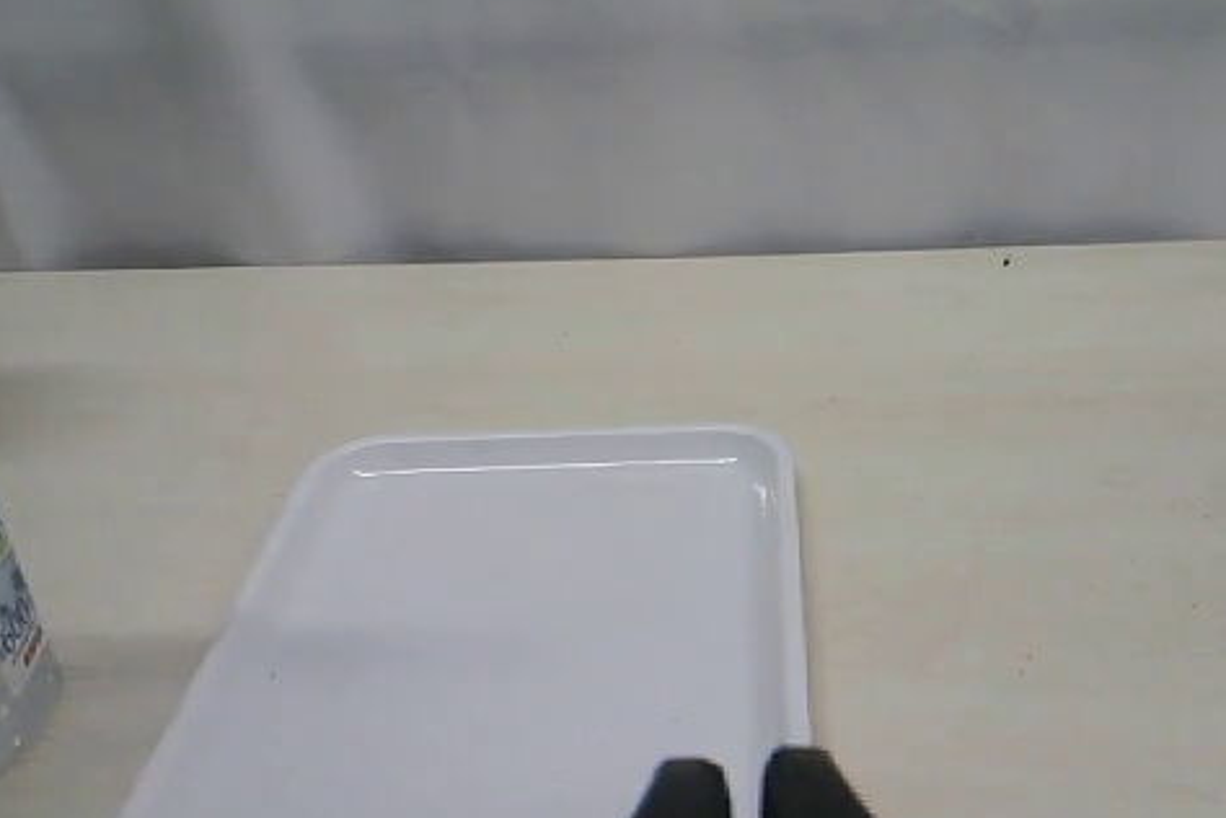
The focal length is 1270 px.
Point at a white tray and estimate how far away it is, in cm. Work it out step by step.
Pixel: (469, 651)
Edge pixels: (177, 715), (805, 693)
Size in the image = √((805 - 177)² + (715 - 693)²) = 628 px
Physical size ≈ 19.4 cm
Depth = focal length × physical size / size in the image = 1270 × 19.4 / 628 = 39.2 cm
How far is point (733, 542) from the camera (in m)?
0.469
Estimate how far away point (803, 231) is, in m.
0.691
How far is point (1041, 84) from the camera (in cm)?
64.2
